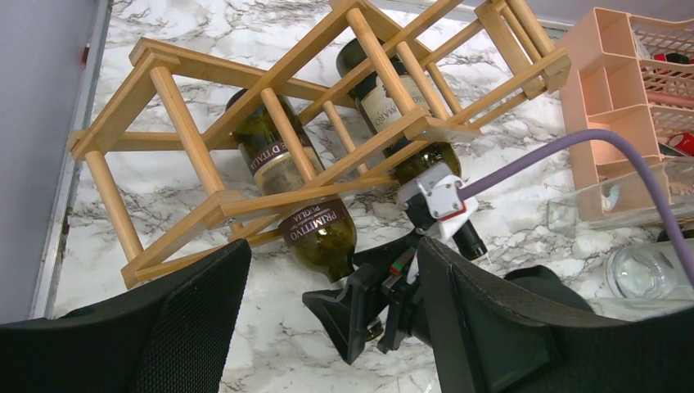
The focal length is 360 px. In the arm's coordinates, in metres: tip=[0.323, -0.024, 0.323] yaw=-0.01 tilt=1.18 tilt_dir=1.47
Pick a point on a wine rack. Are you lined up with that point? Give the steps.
Wine rack: at (538, 61)
Going straight down, the gripper lands at: (290, 288)
Error right in the picture ≈ 0.191 m
Error up in the picture ≈ 0.179 m
Picture right, in the arm's axes = (cos(yaw), sin(yaw)) = (cos(-0.01), sin(-0.01)) = (1.000, -0.010)
Picture up, in the arm's axes = (-sin(yaw), cos(yaw)) = (0.010, 1.000)
Move = error right × picture right + error up × picture up = 0.191 × (1.000, -0.010) + 0.179 × (0.010, 1.000) = (0.193, 0.177) m
New position = tip + move = (0.323, -0.024) + (0.193, 0.177) = (0.516, 0.153) m
Length of the move = √(0.193² + 0.177²) = 0.262 m
Lined up (within 0.02 m)? 0.262 ≥ 0.02, so no
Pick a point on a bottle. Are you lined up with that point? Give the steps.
Bottle: at (376, 106)
Going straight down, the gripper lands at: (290, 288)
Error right in the picture ≈ 0.081 m
Error up in the picture ≈ 0.194 m
Picture right, in the arm's axes = (cos(yaw), sin(yaw)) = (cos(-0.01), sin(-0.01)) = (1.000, -0.010)
Picture up, in the arm's axes = (-sin(yaw), cos(yaw)) = (0.010, 1.000)
Move = error right × picture right + error up × picture up = 0.081 × (1.000, -0.010) + 0.194 × (0.010, 1.000) = (0.083, 0.193) m
New position = tip + move = (0.323, -0.024) + (0.083, 0.193) = (0.406, 0.169) m
Length of the move = √(0.083² + 0.193²) = 0.210 m
Lined up (within 0.02 m)? 0.210 ≥ 0.02, so no
